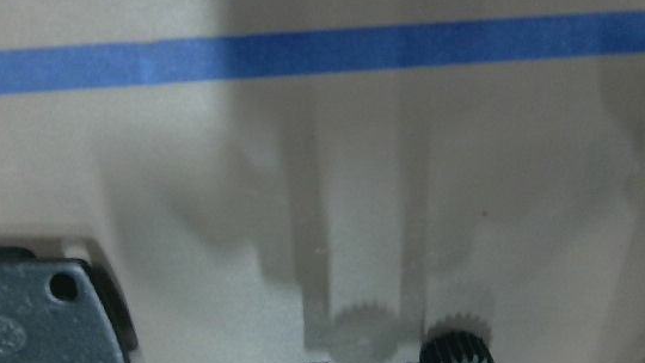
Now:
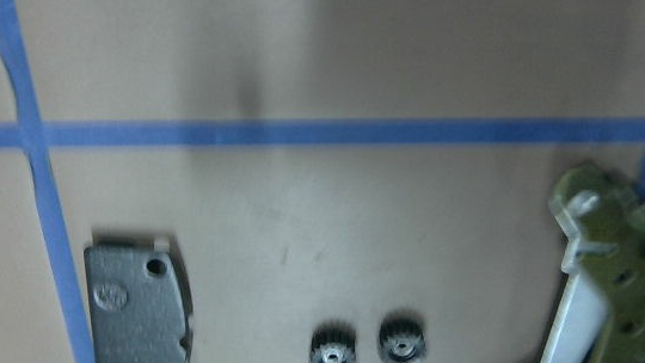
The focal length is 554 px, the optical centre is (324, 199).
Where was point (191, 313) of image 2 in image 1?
[135, 349]
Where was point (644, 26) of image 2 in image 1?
out of view
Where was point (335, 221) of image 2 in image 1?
[347, 195]
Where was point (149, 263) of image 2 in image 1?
[54, 280]
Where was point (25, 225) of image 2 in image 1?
out of view
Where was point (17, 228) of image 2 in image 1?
out of view
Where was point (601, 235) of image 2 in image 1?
out of view
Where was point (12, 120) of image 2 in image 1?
out of view
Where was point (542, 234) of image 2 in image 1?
out of view
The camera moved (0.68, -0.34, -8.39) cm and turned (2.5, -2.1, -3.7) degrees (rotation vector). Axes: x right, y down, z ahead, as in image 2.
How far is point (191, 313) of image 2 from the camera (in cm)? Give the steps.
In image 1: (135, 349)
Lens distortion: small
Corrected for the turn = (135, 349) rotated by (-2.5, 2.1, 3.7) degrees = (145, 361)
Shift in y = 361 − 313 = 48 px
Pixels from centre = 361 − 199 = 162 px
Depth = (focal length × move down − pixels from centre × move ahead) / shift = (554 × (-0.34) − 162 × (-8.39)) / 48 = (-188.36 − (-1359.18)) / 48 = 1170.82 / 48 = 24.4 cm
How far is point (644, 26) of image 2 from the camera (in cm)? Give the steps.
In image 1: out of view, so can't triangulate
Depth by eye ≈ 19.4 cm
